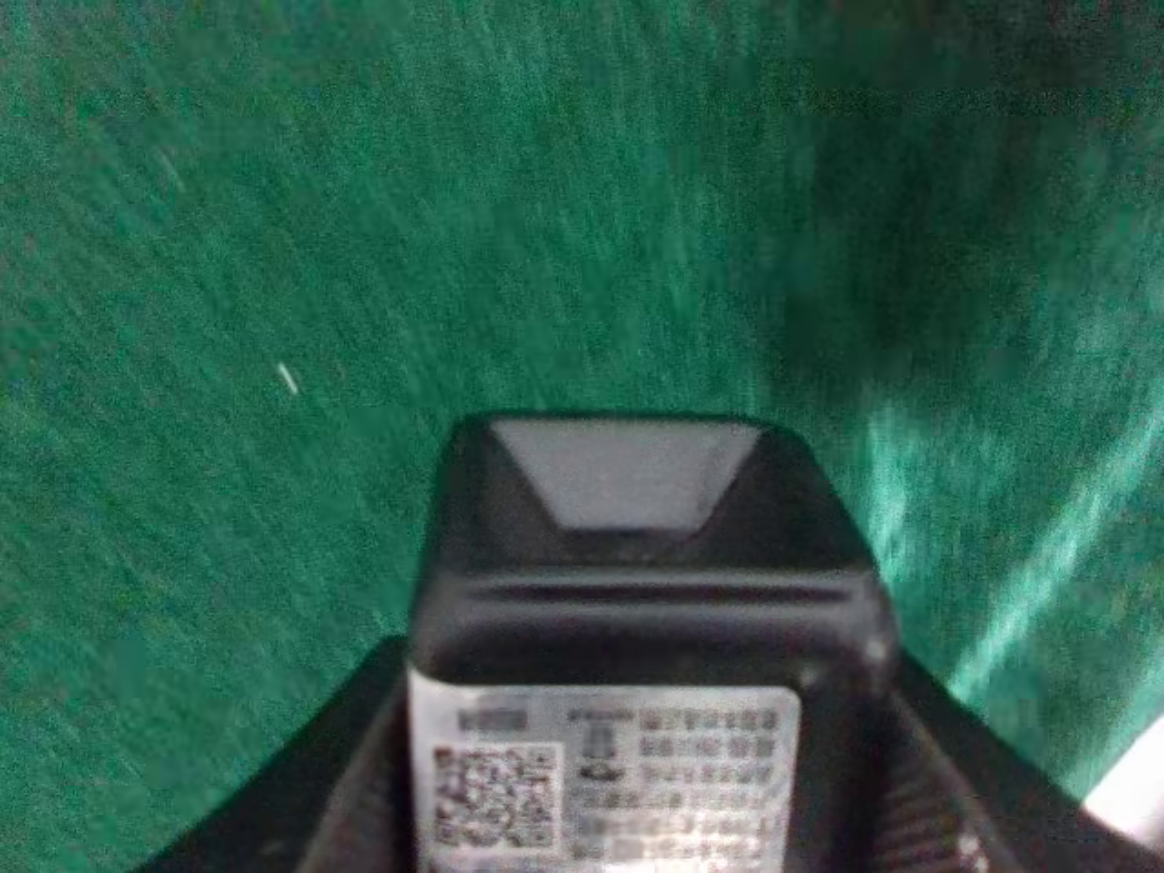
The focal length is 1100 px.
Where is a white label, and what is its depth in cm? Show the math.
Position in the image: (535, 777)
Edge pixels: (413, 771), (793, 771)
Size in the image = 793 - 413 = 380 px
Real size ≈ 3.2 cm
Distance = focal length * real size / size in the image = 1100 * 3.2 / 380 = 9.3 cm
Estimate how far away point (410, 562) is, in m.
0.257
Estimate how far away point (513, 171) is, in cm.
22.3
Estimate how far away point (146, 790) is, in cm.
28.4
